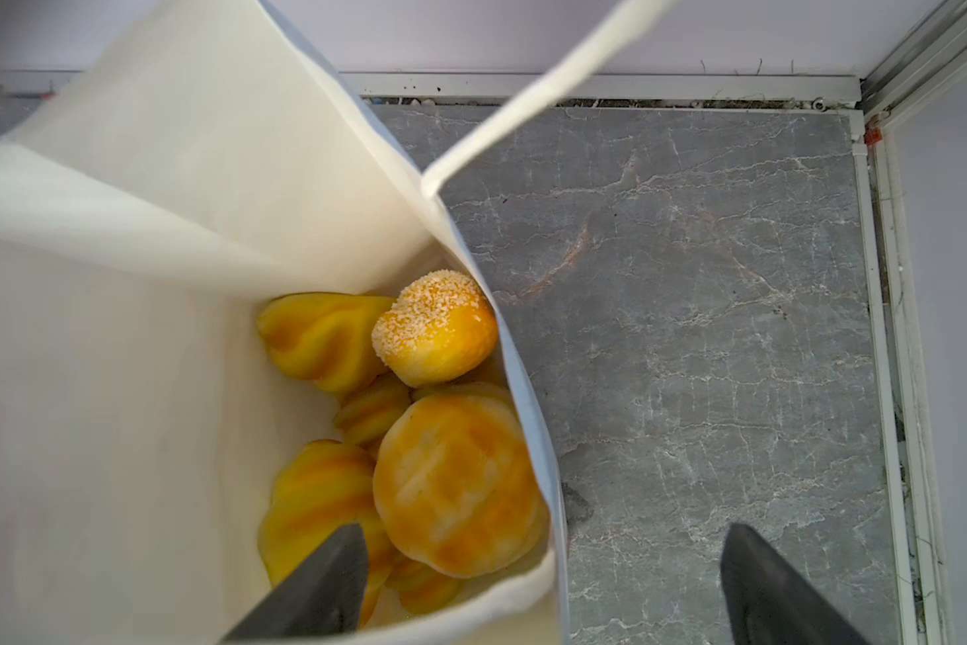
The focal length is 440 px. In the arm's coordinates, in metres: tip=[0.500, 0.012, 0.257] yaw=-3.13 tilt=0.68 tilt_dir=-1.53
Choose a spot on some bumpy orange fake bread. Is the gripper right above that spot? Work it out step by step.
Bumpy orange fake bread: pixel (462, 508)
Spot straight below the gripper: (546, 443)
Error right in the image ≈ -0.035 m
Error up in the image ≈ -0.014 m
Image right, in the arm's axes = (cos(yaw), sin(yaw)) = (cos(-3.13), sin(-3.13)) = (-1.000, -0.012)
Image up, in the arm's axes = (-sin(yaw), cos(yaw)) = (0.012, -1.000)
Move = error right × image right + error up × image up = -0.035 × (-1.000, -0.012) + (-0.014) × (0.012, -1.000) = (0.035, 0.014) m
New position = tip + move = (0.500, 0.012) + (0.035, 0.014) = (0.535, 0.026) m
Length of the move = √(0.035² + 0.014²) = 0.038 m
Lined up (within 0.02 m)? 0.038 ≥ 0.02, so no
